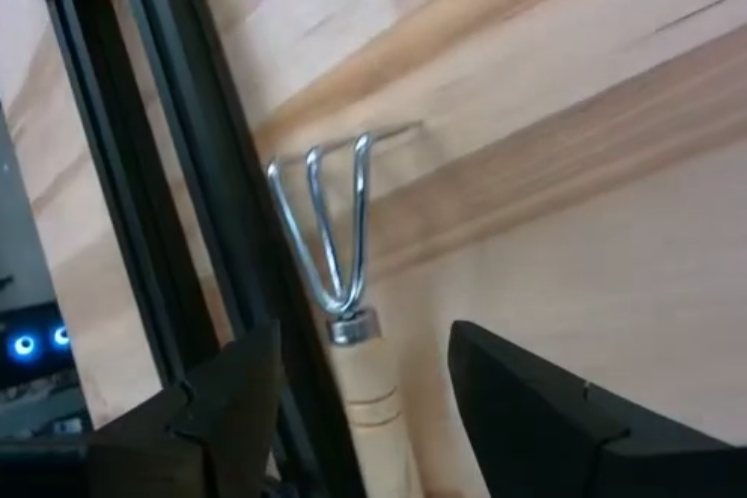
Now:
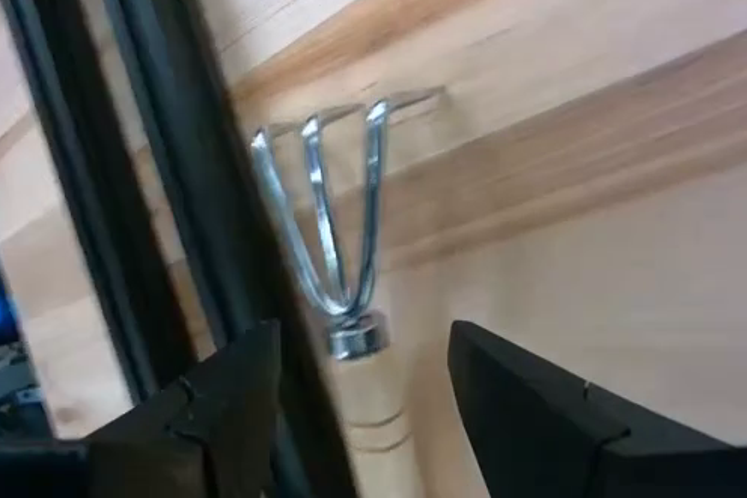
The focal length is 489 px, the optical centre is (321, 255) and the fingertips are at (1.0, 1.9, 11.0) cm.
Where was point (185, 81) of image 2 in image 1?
[215, 125]
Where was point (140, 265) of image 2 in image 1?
[176, 280]
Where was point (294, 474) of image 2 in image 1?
[304, 448]
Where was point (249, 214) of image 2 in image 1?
[267, 231]
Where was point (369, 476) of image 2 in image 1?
[366, 449]
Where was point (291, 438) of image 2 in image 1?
[299, 416]
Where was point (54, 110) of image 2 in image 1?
[106, 151]
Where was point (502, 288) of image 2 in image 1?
[483, 282]
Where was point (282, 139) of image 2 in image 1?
[291, 167]
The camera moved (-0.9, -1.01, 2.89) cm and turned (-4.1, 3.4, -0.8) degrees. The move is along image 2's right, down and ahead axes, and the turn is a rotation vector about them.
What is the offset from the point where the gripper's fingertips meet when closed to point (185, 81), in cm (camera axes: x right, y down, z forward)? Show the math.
Match in image 1: (215, 125)
Lens distortion: small
With the camera's turn undone = (215, 125) rotated by (4.1, -3.4, 0.8) degrees = (184, 83)
Shift in y = 83 - 81 = 2 px, too small to triangulate
Estimated depth ≈ 16.3 cm
Right of the camera = (x - centre x) × depth / focal length = (185 - 321) × 16.3 / 489 = -4.5 cm
Down from the camera = (y - centre y) × depth / focal length = (81 - 255) × 16.3 / 489 = -5.8 cm
Offset = (right, down, depth) - fingertips = (-4.5, -5.8, 16.3) - (1.0, 1.9, 11.0) = (-5.5, -7.7, 5.3) cm
Would closing now pinch that exact spot? no
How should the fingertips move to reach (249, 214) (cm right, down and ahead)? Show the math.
Match in image 1: (267, 231)
Lens distortion: small
With the camera's turn undone = (267, 231) rotated by (4.1, -3.4, 0.8) degrees = (238, 194)
Shift in y = 194 - 214 = -20 px
Pixels from centre = 194 - 255 = -61 px
Depth = (focal length × move down - pixels from centre × move ahead) / shift = (489 × (-1.01) - (-61) × 2.89) / (-20) = (-493.89 - (-176.29)) / (-20) = -317.6 / (-20) = 15.9 cm
Right of the camera = (x - centre x) × depth / focal length = (249 - 321) × 15.9 / 489 = -2.3 cm
Down from the camera = (y - centre y) × depth / focal length = (214 - 255) × 15.9 / 489 = -1.3 cm
Offset = (right, down, depth) - fingertips = (-2.3, -1.3, 15.9) - (1.0, 1.9, 11.0) = (-3.3, -3.2, 4.9) cm
Would closing now pinch that exact spot? no
